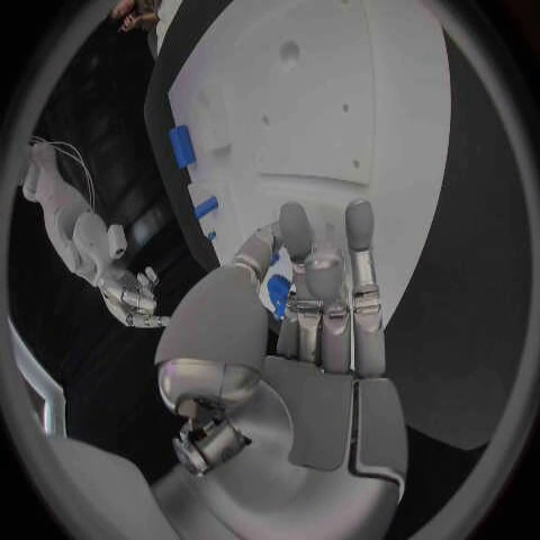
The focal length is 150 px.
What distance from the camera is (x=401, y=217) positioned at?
0.274ft

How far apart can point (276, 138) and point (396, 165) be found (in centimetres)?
9.3

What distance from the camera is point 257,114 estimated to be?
0.110m

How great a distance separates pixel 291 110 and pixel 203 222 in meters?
0.275

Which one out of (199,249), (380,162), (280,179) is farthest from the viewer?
(199,249)

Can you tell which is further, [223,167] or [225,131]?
[223,167]

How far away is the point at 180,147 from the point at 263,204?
6.68 inches

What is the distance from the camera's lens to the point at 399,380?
0.164m

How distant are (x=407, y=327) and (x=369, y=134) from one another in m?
0.152

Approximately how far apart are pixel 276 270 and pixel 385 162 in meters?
0.178

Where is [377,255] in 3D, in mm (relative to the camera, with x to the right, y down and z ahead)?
(86, -9, 111)

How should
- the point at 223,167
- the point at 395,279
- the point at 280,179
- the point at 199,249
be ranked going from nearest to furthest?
1. the point at 395,279
2. the point at 280,179
3. the point at 223,167
4. the point at 199,249

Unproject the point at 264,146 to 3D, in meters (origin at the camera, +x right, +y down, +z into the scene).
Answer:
(-0.007, -0.088, 0.123)

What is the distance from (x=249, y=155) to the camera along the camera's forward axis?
0.147 metres

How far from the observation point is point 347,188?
0.335 feet

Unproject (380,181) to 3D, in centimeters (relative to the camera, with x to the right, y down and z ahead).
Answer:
(7.3, -4.8, 8.3)

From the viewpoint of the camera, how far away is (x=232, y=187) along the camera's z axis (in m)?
0.196

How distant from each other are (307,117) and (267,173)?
0.066m

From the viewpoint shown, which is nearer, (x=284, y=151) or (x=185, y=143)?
(x=284, y=151)

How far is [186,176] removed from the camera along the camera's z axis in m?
0.302

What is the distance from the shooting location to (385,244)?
101 millimetres

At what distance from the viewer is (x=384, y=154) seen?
2.87 inches

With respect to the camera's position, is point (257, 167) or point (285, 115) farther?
point (257, 167)
